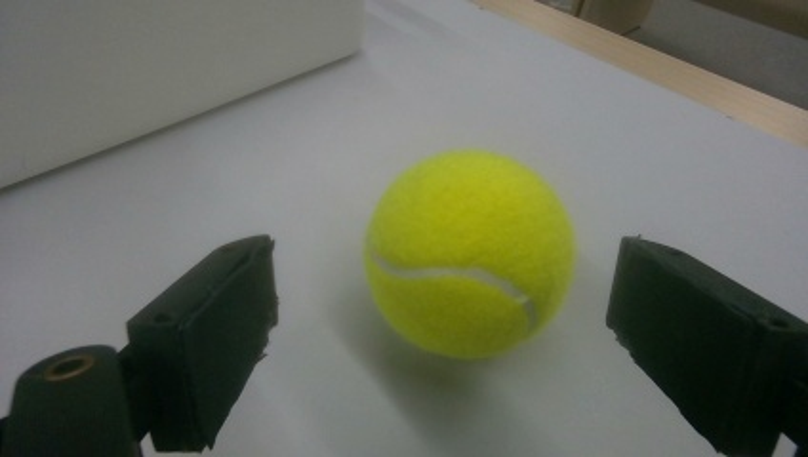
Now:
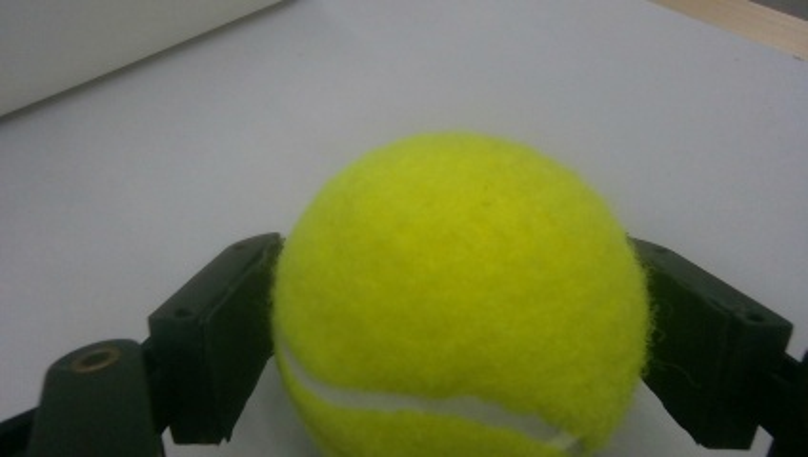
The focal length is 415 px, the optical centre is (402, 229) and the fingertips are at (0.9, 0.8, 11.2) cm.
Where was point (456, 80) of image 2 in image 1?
[473, 120]
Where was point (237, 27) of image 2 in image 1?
[306, 77]
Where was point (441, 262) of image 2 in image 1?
[466, 205]
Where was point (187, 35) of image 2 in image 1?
[272, 82]
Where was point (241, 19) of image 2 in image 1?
[309, 71]
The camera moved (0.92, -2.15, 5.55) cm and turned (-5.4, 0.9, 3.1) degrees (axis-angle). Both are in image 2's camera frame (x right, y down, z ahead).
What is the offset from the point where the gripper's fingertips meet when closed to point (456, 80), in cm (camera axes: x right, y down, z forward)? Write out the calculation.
Same point in image 1: (473, 120)
Lens distortion: small
Corrected for the turn = (473, 120) rotated by (5.4, -0.9, -3.1) degrees = (461, 74)
Parallax in y = 74 - 80 = -6 px, too small to triangulate
Depth: about 17.6 cm
Right of the camera = (x - centre x) * depth / focal length = (456 - 402) * 17.6 / 415 = 2.3 cm
Down from the camera = (y - centre y) * depth / focal length = (80 - 229) * 17.6 / 415 = -6.3 cm
Offset = (right, down, depth) - fingertips = (2.3, -6.3, 17.6) - (0.9, 0.8, 11.2) = (1.4, -7.1, 6.4) cm
Between the fingers? no
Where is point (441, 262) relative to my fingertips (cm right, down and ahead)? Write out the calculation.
Same point in image 1: (466, 205)
Lens distortion: small
Corrected for the turn = (466, 205) rotated by (5.4, -0.9, -3.1) degrees = (458, 162)
Parallax in y = 162 - 262 = -100 px
Pixels from centre = 162 - 229 = -67 px
Depth = (focal length * move down - pixels from centre * move ahead) / parallax = (415 * (-2.15) - (-67) * 5.55) / (-100) = (-892.25 - (-371.85)) / (-100) = -520.4 / (-100) = 5.2 cm
Right of the camera = (x - centre x) * depth / focal length = (441 - 402) * 5.2 / 415 = 0.5 cm
Down from the camera = (y - centre y) * depth / focal length = (262 - 229) * 5.2 / 415 = 0.4 cm
Offset = (right, down, depth) - fingertips = (0.5, 0.4, 5.2) - (0.9, 0.8, 11.2) = (-0.4, -0.4, -6.0) cm
Between the fingers? no
